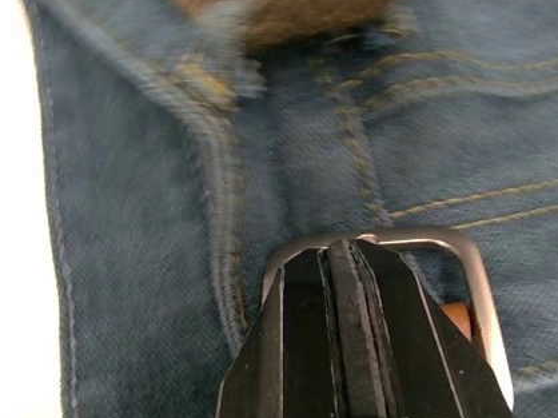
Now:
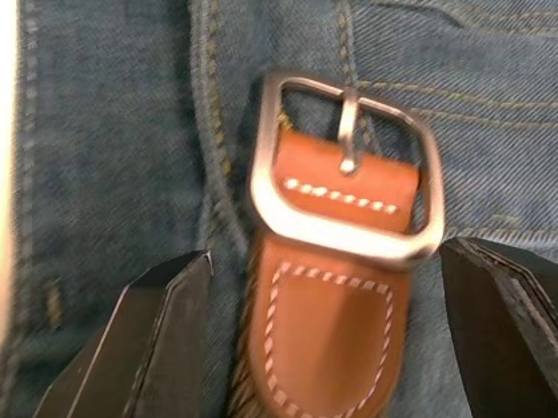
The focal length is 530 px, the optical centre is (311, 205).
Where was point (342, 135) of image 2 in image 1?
moved
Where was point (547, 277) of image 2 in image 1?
on the gripper
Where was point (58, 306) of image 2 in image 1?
out of view
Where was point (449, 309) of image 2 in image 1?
on the gripper
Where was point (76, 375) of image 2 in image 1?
on the gripper
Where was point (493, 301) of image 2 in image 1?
on the gripper
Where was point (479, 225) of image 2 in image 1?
out of view
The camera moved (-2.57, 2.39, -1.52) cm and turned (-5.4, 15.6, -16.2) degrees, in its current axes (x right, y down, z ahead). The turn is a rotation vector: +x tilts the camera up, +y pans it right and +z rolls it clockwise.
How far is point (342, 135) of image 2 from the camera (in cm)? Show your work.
Match in image 1: it moved, so can't triangulate
Estimated depth: about 12.3 cm
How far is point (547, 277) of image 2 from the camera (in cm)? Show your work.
Match in image 1: it moves with the camera, so can't triangulate
Estimated depth: about 7.5 cm
